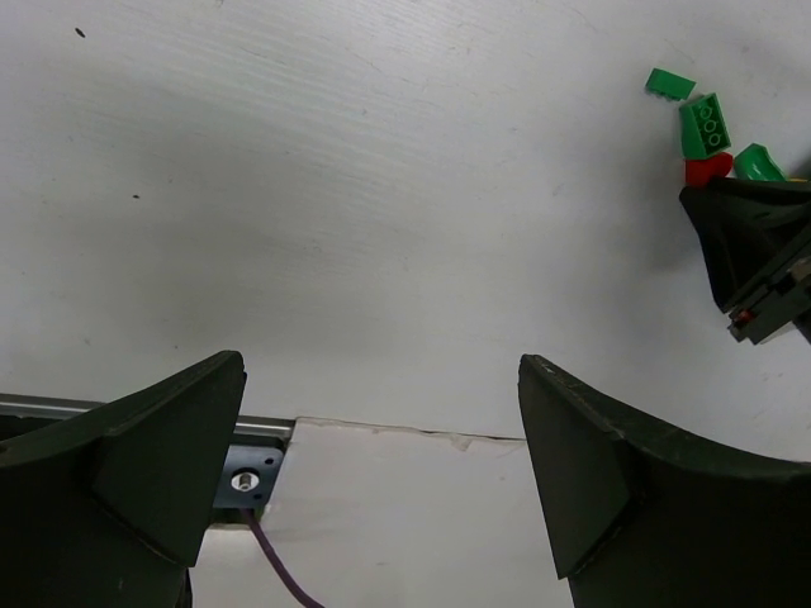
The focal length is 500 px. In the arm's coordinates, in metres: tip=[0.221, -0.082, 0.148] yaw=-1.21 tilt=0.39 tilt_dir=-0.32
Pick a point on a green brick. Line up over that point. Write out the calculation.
Green brick: at (705, 136)
Spot straight below the gripper: (320, 198)
Gap right in the picture ≈ 0.215 m
Gap up in the picture ≈ 0.025 m
Picture right, in the arm's axes = (cos(yaw), sin(yaw)) = (cos(-1.21), sin(-1.21)) = (0.353, -0.936)
Picture up, in the arm's axes = (-sin(yaw), cos(yaw)) = (0.936, 0.353)
Move = gap right · picture right + gap up · picture up = 0.215 · (0.353, -0.936) + 0.025 · (0.936, 0.353) = (0.099, -0.192) m
Goal = tip + move = (0.221, -0.082) + (0.099, -0.192) = (0.320, -0.274) m
Length of the move = √(0.099² + (-0.192)²) = 0.216 m
Lined up before moving (within 0.02 m)? 0.216 ≥ 0.02, so no
